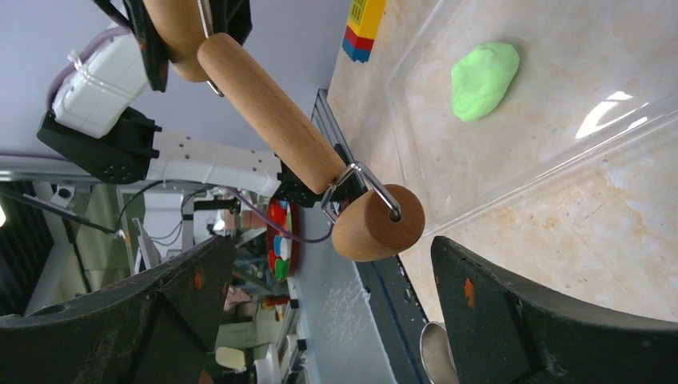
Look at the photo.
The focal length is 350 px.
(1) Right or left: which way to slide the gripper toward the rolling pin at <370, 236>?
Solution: right
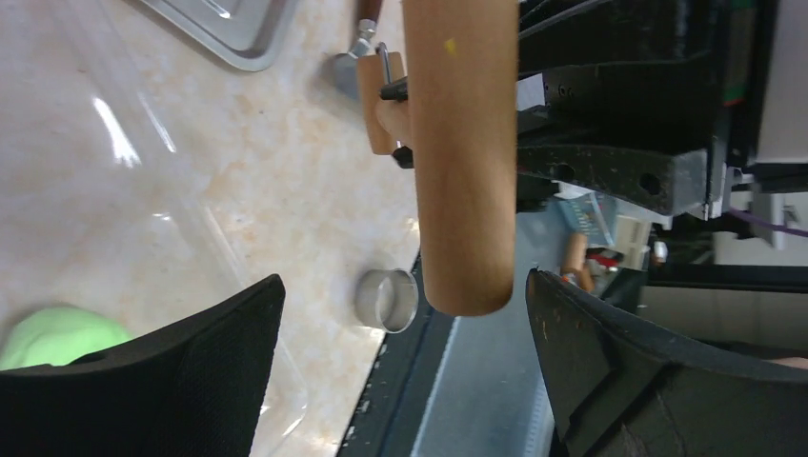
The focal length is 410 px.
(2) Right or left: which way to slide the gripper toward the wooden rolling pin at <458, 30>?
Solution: right
